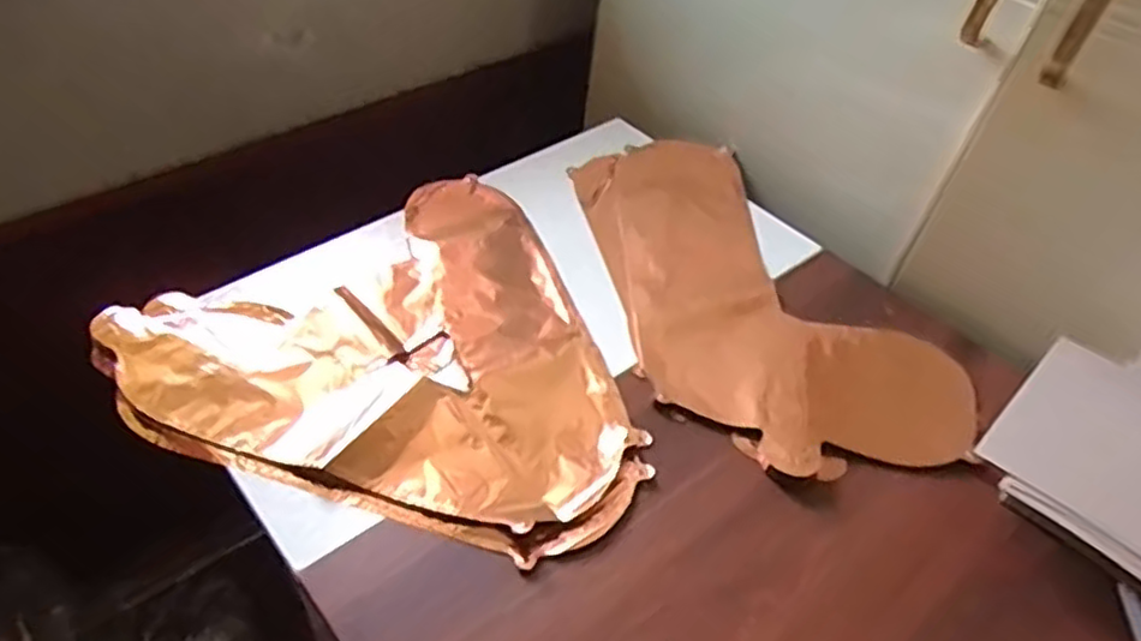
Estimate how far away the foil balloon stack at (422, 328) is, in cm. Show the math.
Edge pixels: (129, 427), (554, 261)
Physical size ≈ 36.3 cm
Size in the image = √((554 − 129)² + (427 − 261)²) = 456 px
Focal length ≈ 780 px
Distance from the camera = focal length × physical size / size in the image = 780 × 36.3 / 456 = 62.1 cm
